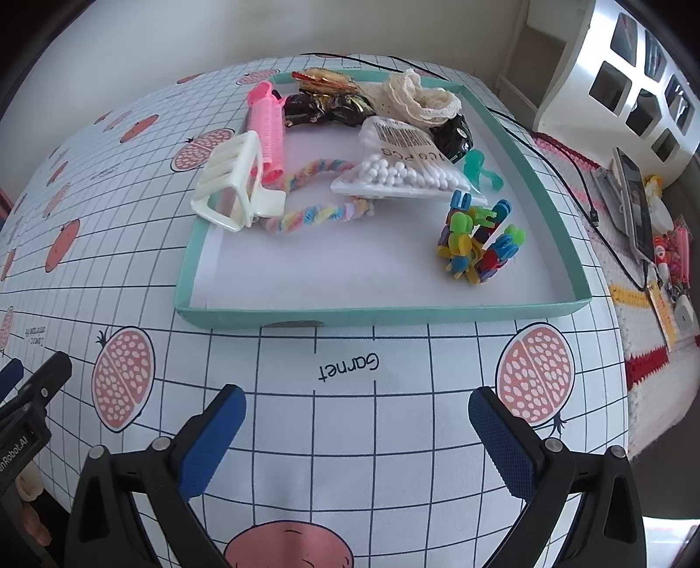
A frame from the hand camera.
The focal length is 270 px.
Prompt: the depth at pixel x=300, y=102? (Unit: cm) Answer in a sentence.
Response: It's about 21.7 cm away.

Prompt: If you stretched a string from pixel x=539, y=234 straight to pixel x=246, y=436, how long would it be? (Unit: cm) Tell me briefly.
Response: Looks like 25.9 cm.

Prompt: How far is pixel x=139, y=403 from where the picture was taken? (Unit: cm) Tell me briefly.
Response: About 12.6 cm.

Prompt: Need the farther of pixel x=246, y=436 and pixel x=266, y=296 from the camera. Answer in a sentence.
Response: Pixel x=266, y=296 is further.

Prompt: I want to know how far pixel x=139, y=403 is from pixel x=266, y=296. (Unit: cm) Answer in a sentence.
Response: The distance is about 11.9 cm.

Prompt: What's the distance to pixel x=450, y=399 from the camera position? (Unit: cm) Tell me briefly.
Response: Roughly 13.9 cm from the viewpoint.

